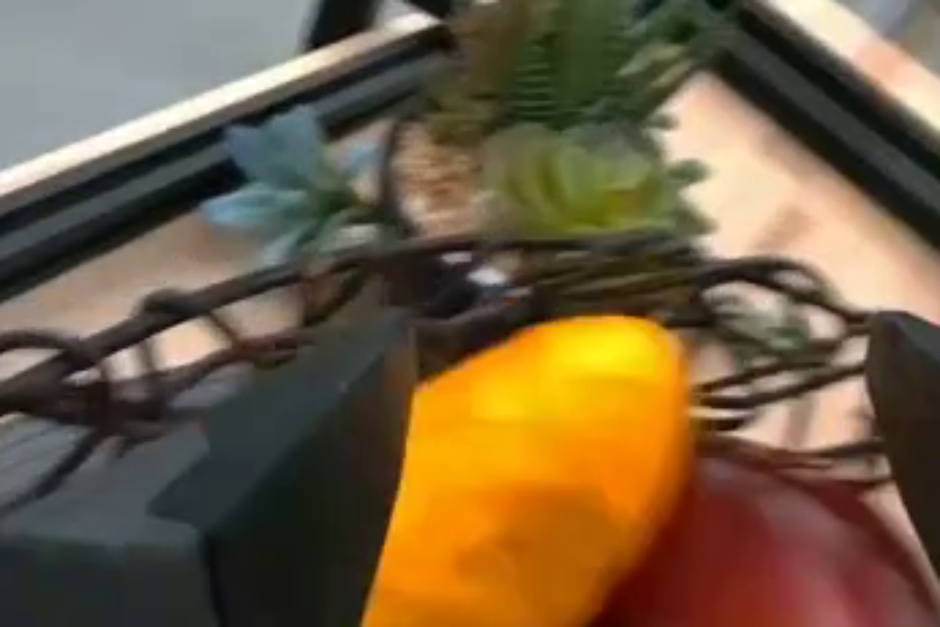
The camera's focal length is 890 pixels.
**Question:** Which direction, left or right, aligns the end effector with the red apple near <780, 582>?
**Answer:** Right

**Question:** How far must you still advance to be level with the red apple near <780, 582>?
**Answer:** Around 3.9cm

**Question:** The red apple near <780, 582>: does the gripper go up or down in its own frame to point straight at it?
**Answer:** Down

